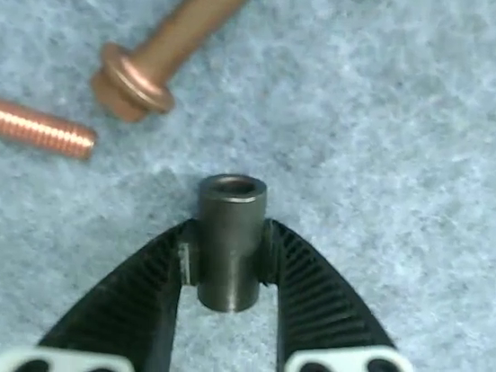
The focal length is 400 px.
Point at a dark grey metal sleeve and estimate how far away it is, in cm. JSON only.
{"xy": [232, 199], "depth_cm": 10.1}
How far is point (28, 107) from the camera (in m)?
0.102
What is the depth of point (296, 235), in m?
0.112
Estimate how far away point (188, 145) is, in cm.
10.9
